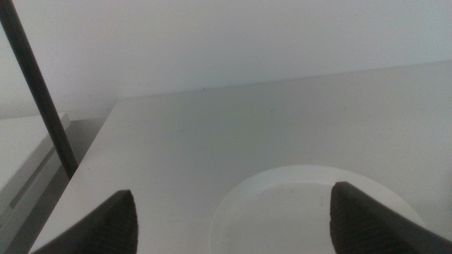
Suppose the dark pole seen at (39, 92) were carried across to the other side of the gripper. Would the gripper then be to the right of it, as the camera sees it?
No.

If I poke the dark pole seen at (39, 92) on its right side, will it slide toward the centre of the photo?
No.

